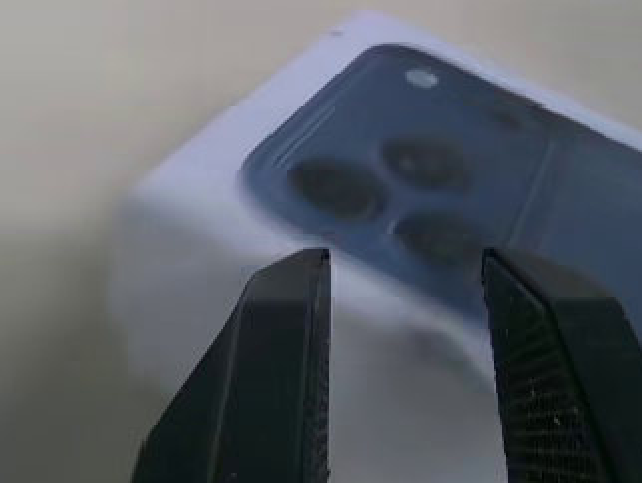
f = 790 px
Operator: Estimate how far the spot at (260, 280) lies from the spot at (547, 370) in the physical scene.
Robot: 0.031 metres
Operator: How far is the spot at (545, 192) from where the picture was taken?
Robot: 0.132 metres
Operator: From this vantage point, how far off is the spot at (296, 346)?
Robot: 0.073 metres
Operator: is the spot at (433, 166) nearer to camera compared to the spot at (260, 280)
Robot: No
Operator: Need depth of the spot at (345, 166) from the camera.
Robot: 0.126 metres
Operator: Camera distance of the spot at (308, 190)?
Robot: 0.120 metres
Operator: Give me the depth of the spot at (547, 370).
Robot: 0.074 metres
